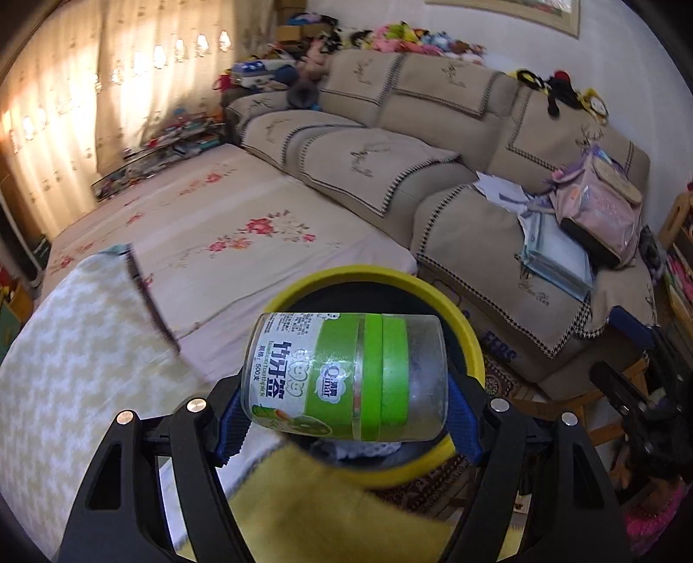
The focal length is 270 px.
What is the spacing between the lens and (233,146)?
5.989 feet

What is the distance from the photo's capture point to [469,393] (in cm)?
8.0

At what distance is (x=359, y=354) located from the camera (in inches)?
3.36

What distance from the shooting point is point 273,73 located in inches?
59.12

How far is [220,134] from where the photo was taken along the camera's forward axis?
6.057 feet

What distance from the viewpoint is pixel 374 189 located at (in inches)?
37.44

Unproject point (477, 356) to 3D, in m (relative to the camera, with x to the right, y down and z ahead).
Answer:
(0.134, 0.071, 0.236)

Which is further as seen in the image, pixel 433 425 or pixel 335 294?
pixel 335 294

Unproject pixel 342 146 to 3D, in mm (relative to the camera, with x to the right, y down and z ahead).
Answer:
(-7, -617, 1073)

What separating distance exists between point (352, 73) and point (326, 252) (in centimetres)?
135.9

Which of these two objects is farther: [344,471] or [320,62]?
[320,62]

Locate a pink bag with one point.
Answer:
(601,213)

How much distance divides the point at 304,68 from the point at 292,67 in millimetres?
100

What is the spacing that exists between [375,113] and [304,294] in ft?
5.065

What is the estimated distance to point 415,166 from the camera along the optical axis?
3.020 feet

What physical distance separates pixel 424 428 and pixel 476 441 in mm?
22

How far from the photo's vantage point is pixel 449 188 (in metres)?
0.907

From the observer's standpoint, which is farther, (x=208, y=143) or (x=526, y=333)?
(x=208, y=143)
